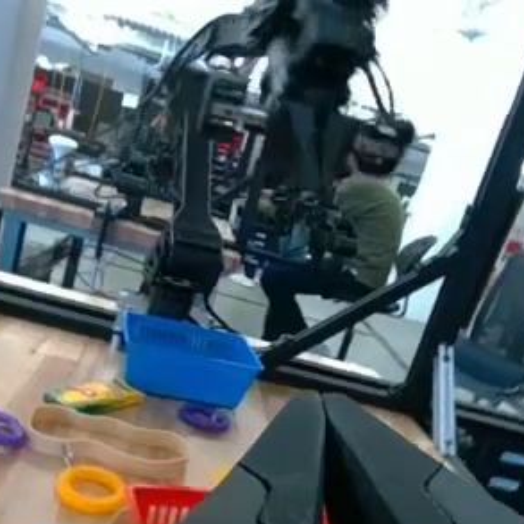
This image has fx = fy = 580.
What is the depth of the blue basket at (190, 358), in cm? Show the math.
Physical size ≈ 14.4 cm
Opposite edges: (123, 349), (257, 375)
Size in the image = sqrt((257 - 123)^2 + (375 - 349)^2) = 136 px
Depth = focal length * physical size / size in the image = 580 * 14.4 / 136 = 61.4 cm
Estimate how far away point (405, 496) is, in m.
0.068
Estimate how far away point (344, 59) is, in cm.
45.0
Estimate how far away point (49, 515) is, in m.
0.384
